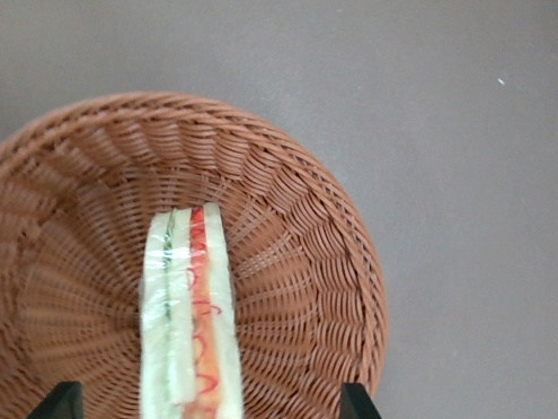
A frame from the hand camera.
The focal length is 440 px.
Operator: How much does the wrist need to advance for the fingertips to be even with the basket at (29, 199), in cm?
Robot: About 13.5 cm, forward only.
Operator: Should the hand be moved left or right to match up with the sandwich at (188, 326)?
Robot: Confirmed: left.
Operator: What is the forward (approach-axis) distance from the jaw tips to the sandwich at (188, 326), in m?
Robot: It's 0.069 m.
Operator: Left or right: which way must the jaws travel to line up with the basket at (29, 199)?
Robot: From what I can see, left.
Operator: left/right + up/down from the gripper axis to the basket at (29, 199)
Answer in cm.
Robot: It's 13.0 cm to the left and 6.3 cm up in the gripper's frame.
